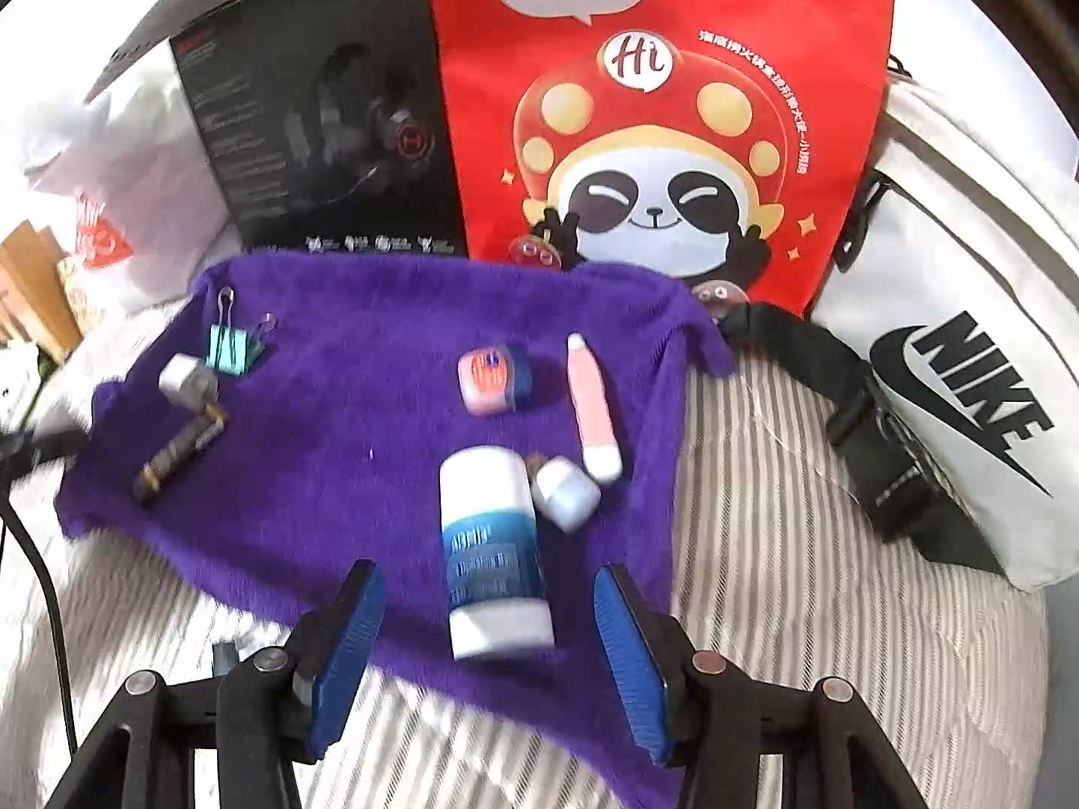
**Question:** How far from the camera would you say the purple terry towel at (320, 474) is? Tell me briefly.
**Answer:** Approximately 22.0 cm.

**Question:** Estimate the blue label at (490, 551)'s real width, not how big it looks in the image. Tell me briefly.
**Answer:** Around 3.2 cm across.

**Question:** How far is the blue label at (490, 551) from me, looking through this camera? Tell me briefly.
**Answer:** Looks like 15.5 cm.

